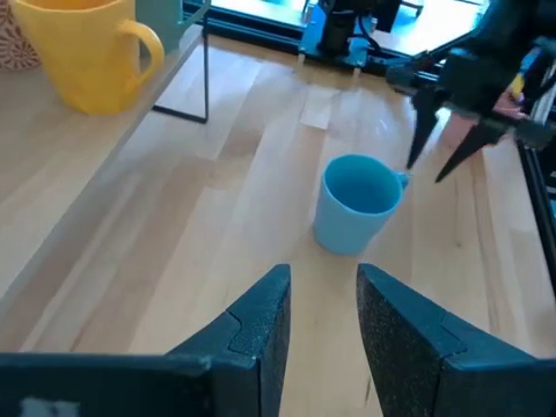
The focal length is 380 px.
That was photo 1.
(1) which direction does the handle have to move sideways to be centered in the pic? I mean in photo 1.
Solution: Right
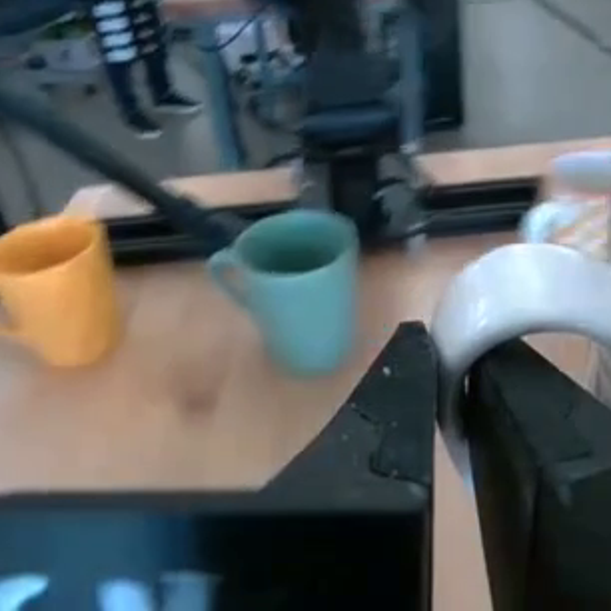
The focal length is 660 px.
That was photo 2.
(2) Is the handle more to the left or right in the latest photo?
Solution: Right
